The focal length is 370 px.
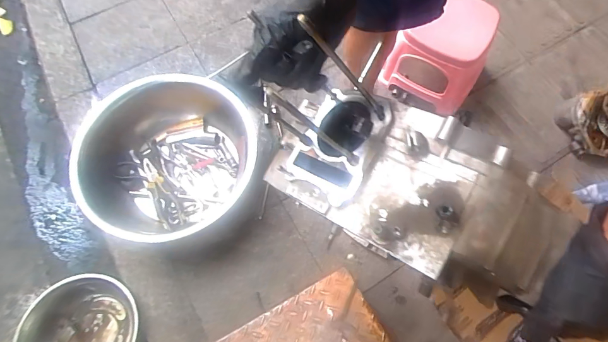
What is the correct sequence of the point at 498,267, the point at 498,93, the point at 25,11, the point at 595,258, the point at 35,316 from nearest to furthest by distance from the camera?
the point at 595,258 < the point at 498,267 < the point at 35,316 < the point at 498,93 < the point at 25,11

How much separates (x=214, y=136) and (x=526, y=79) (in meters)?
0.930

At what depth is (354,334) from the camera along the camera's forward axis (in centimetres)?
80.4

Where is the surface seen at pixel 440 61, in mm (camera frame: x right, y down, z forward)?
(342, -275, 892)

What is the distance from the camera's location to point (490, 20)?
87.9 centimetres

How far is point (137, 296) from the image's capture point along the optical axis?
0.891 metres

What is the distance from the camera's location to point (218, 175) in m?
0.982

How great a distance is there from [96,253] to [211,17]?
0.758 meters

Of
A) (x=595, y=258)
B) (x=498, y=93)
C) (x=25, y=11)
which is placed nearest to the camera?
(x=595, y=258)

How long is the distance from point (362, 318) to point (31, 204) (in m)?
0.906

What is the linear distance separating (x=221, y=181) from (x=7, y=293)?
1.804ft

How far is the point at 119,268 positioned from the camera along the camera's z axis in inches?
36.39

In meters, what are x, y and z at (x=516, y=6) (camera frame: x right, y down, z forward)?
(0.713, -0.551, 1.165)

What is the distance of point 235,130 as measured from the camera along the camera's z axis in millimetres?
1005

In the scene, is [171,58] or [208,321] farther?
[171,58]

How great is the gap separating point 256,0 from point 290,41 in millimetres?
993

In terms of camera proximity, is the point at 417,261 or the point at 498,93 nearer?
the point at 417,261

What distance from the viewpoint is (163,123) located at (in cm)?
99.8

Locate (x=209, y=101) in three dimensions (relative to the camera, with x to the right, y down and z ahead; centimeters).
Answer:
(-25.4, -19.0, 101.1)

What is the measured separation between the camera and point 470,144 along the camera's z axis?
353 millimetres

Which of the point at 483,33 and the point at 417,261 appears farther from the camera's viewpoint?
the point at 483,33

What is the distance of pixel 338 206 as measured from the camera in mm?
381

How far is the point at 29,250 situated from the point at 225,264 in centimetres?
53.3
